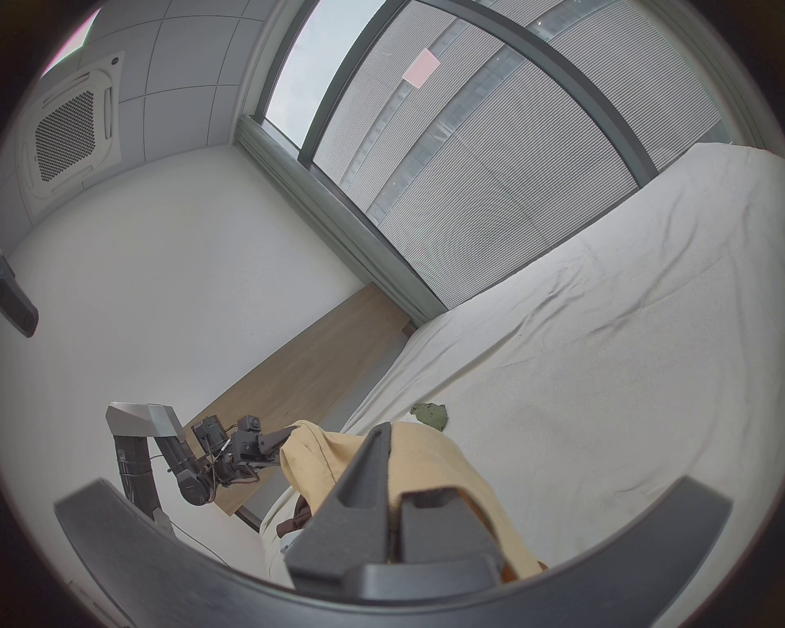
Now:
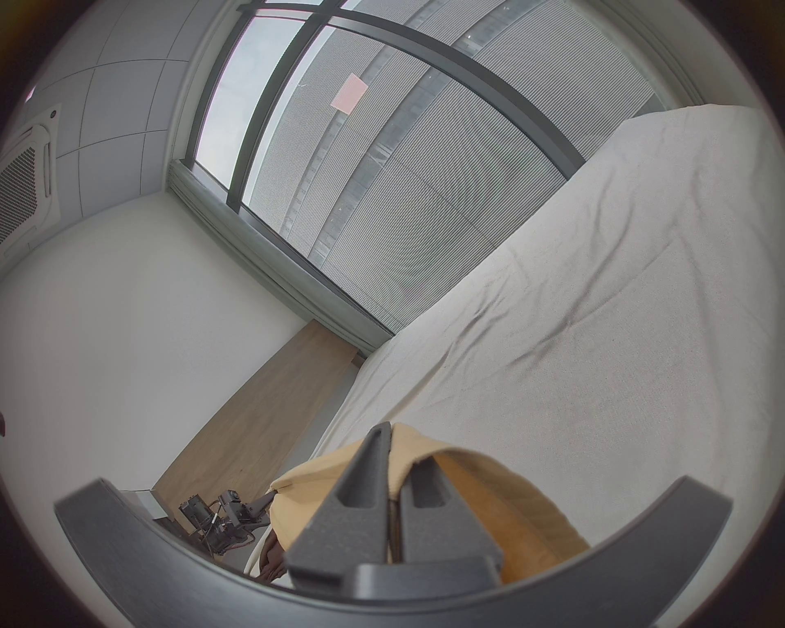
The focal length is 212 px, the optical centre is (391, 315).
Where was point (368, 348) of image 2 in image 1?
[421, 318]
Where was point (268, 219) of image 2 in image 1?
[338, 180]
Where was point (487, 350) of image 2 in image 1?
[564, 323]
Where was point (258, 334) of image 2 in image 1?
[318, 288]
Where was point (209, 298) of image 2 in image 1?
[273, 248]
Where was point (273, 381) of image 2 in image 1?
[329, 333]
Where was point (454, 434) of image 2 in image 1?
[536, 388]
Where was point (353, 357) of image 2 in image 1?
[404, 325]
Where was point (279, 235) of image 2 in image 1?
[347, 197]
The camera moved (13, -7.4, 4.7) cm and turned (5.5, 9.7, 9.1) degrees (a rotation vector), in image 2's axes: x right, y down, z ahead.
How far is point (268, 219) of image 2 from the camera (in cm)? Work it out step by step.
Same point in image 1: (338, 180)
Lens distortion: too large to triangulate
Depth ≈ 132.9 cm
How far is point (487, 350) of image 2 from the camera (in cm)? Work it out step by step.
Same point in image 1: (564, 323)
Lens distortion: too large to triangulate
Depth ≈ 42.7 cm
